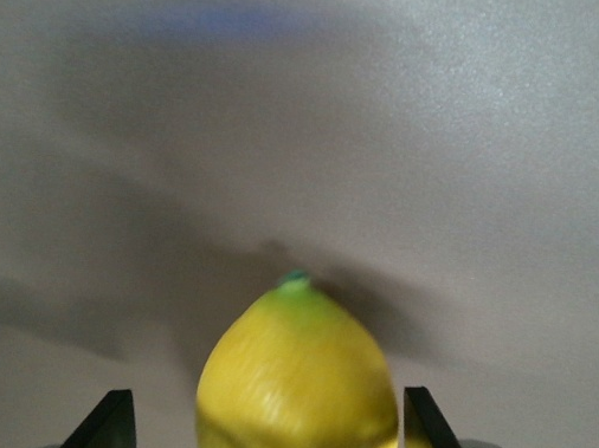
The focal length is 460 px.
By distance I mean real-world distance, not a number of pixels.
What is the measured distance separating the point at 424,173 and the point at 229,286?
7.9cm

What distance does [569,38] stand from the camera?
0.131 meters

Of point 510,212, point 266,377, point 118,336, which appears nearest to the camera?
point 266,377

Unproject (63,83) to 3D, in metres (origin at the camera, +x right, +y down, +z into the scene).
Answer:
(-0.075, -0.045, 0.144)

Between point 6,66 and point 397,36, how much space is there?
121 millimetres

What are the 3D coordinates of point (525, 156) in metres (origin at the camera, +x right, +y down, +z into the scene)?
(0.071, -0.021, 0.144)

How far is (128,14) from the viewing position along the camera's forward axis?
5.34 inches

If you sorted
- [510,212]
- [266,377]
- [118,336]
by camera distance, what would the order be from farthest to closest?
[118,336] > [510,212] > [266,377]

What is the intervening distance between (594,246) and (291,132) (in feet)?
0.357

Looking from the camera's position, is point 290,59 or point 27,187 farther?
point 27,187

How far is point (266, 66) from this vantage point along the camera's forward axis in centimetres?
13.9

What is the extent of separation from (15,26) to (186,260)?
0.090m

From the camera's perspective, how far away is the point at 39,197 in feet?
0.524

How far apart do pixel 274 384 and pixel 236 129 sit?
79mm

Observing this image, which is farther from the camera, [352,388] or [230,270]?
[230,270]

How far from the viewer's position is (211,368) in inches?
5.56

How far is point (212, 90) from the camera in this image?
0.467 ft

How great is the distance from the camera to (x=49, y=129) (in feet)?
0.493

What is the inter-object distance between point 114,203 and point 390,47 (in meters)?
0.104

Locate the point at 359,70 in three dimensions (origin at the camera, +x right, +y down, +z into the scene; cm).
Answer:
(1.8, -4.6, 13.8)

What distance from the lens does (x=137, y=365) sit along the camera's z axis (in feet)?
0.605

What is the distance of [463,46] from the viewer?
0.437ft
